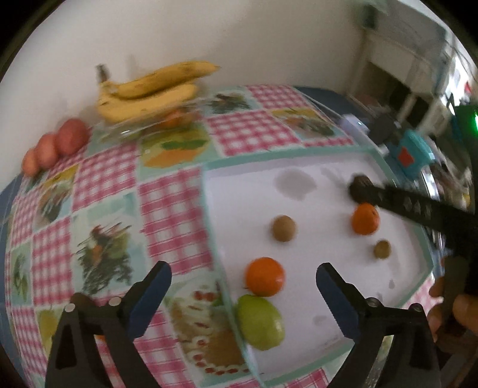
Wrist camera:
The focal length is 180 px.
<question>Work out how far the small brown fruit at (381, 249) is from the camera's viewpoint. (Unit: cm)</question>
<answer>Approximately 17.0 centimetres</answer>
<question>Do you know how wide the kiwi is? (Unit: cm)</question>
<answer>Approximately 2.5 centimetres</answer>
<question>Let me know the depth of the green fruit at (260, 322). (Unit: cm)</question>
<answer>Approximately 11.8 centimetres</answer>
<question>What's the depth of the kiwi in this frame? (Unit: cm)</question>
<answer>Approximately 17.0 centimetres</answer>
